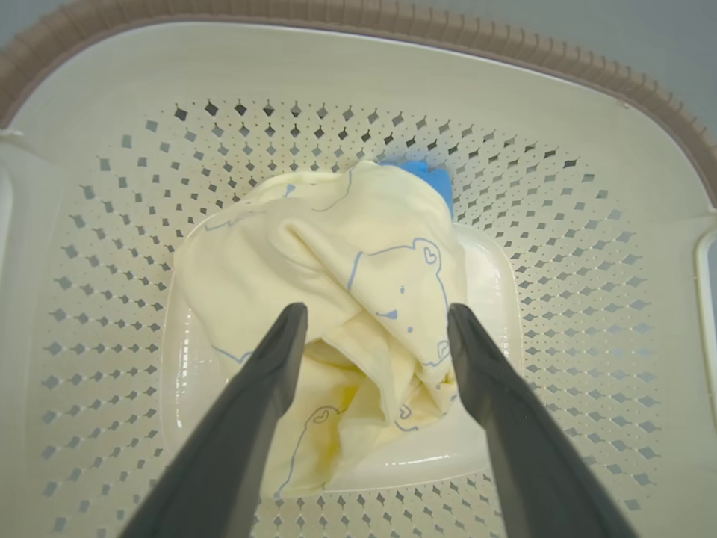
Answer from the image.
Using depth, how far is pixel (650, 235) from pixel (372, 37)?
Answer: 6 inches.
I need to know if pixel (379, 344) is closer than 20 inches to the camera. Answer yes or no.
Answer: Yes.
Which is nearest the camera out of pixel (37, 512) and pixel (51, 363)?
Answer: Pixel (37, 512).
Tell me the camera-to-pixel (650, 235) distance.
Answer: 7 inches.
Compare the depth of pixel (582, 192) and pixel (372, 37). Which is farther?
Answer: Pixel (582, 192).
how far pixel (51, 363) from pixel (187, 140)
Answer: 5 inches.
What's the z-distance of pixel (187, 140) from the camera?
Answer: 8 inches.
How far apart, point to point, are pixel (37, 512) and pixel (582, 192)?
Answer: 11 inches.
